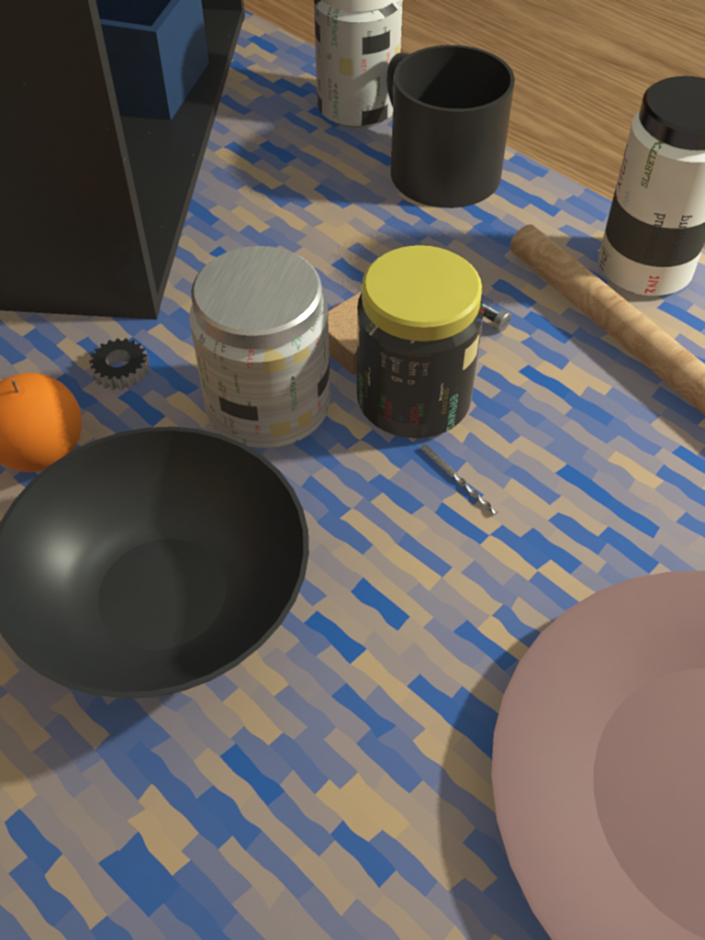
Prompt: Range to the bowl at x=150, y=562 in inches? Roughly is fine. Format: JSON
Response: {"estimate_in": 23}

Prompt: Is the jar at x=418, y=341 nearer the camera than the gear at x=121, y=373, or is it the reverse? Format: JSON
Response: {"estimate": "jar"}

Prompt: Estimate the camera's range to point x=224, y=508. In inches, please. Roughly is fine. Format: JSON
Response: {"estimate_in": 23}

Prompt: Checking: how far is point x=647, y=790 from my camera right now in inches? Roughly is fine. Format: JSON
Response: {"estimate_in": 20}

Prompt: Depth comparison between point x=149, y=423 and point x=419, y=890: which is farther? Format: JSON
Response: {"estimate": "point x=149, y=423"}

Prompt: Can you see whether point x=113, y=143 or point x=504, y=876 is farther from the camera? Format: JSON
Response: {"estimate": "point x=113, y=143"}

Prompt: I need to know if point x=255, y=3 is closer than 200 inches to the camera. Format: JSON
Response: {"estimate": true}

